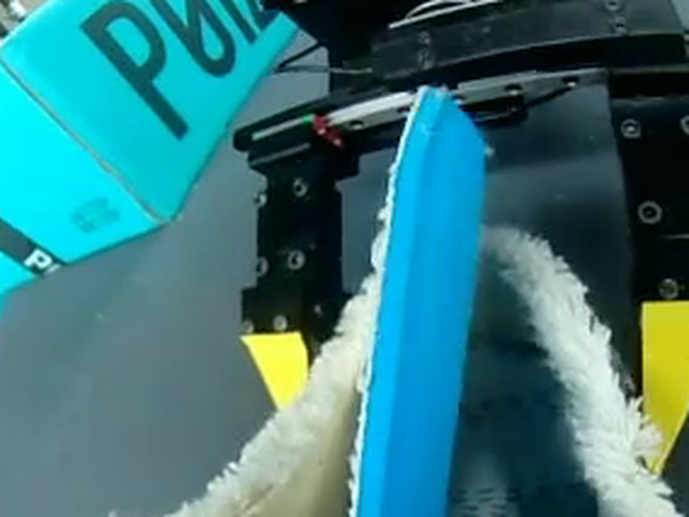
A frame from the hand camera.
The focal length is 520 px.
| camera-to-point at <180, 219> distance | 290 mm |
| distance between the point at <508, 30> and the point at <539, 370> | 87 mm |
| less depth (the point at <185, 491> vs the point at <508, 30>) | The point at <508, 30> |
